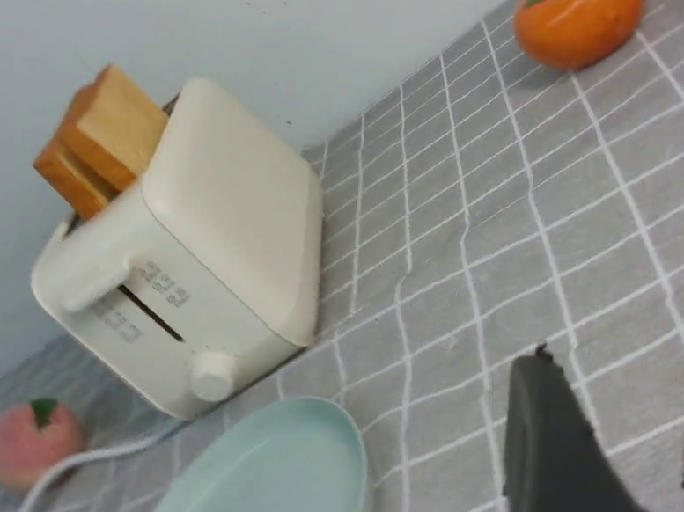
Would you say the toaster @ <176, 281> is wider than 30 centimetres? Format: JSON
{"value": false}
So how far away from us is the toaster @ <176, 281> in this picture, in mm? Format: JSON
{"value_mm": 502}
